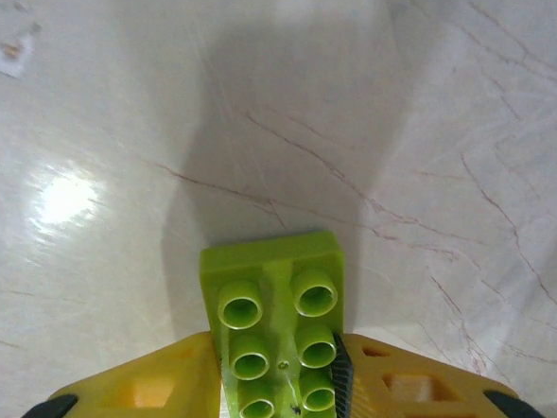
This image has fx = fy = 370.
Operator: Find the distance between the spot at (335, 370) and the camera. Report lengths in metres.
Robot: Approximately 0.088 meters.
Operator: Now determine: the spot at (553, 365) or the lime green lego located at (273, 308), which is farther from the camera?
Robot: The spot at (553, 365), I'd say.
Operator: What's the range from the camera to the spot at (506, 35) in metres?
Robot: It's 0.077 meters away.
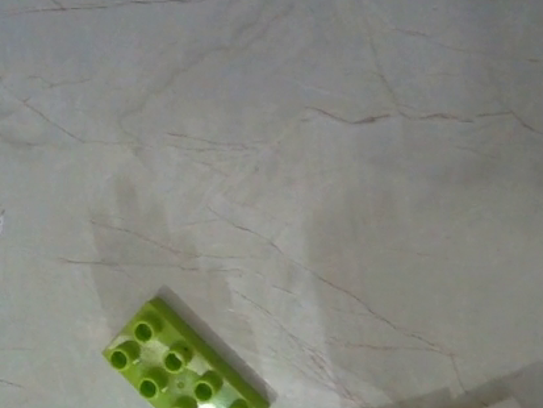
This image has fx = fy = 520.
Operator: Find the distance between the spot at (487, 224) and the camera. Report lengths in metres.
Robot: Approximately 0.177 meters.
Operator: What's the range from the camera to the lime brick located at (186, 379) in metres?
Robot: It's 0.195 meters away.
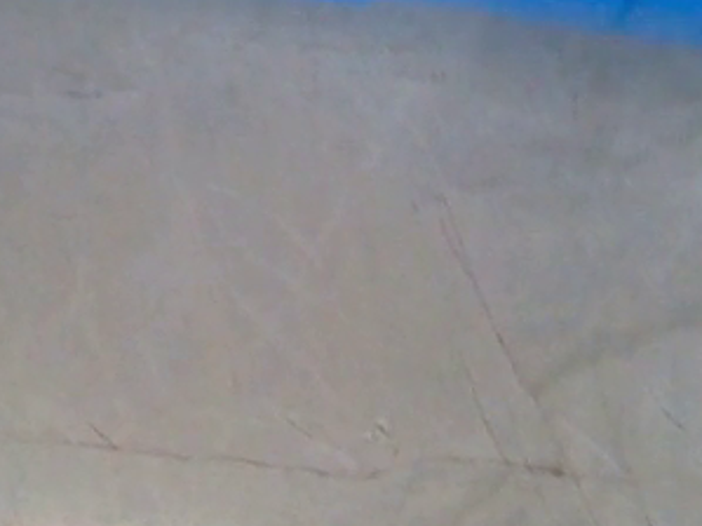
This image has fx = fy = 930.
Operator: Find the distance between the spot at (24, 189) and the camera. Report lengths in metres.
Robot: Approximately 0.204 meters.
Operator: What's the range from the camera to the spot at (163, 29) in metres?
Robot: It's 0.194 meters away.
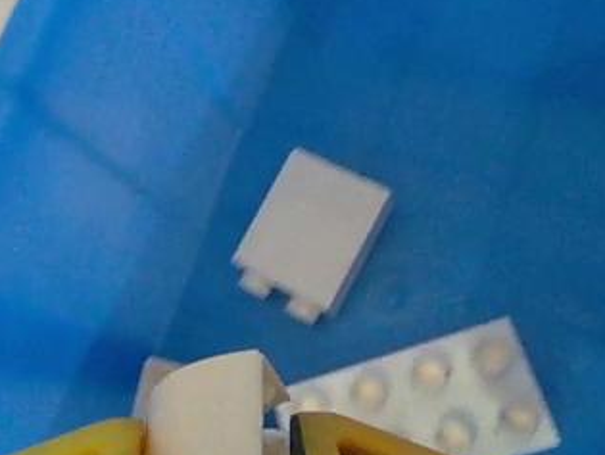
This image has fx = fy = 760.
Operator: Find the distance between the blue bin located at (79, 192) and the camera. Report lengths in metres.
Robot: Approximately 0.173 meters.
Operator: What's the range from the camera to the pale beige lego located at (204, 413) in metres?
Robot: It's 0.078 meters away.
